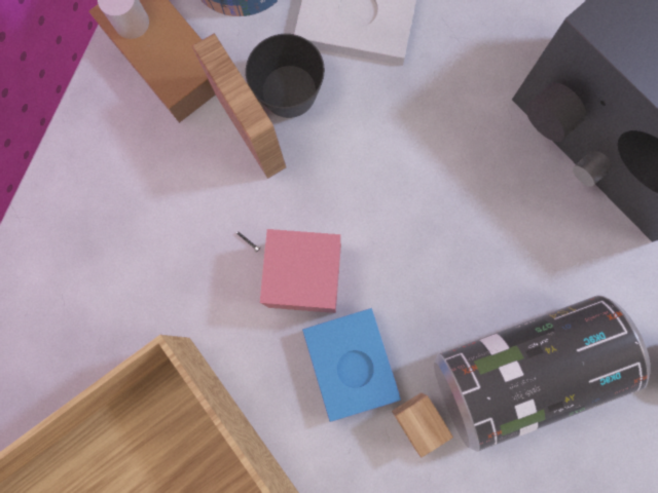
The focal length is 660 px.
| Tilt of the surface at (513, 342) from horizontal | 49 deg |
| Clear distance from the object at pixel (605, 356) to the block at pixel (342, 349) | 2.8 cm |
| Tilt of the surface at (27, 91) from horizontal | 90 deg |
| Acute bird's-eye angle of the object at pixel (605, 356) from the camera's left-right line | 20 deg |
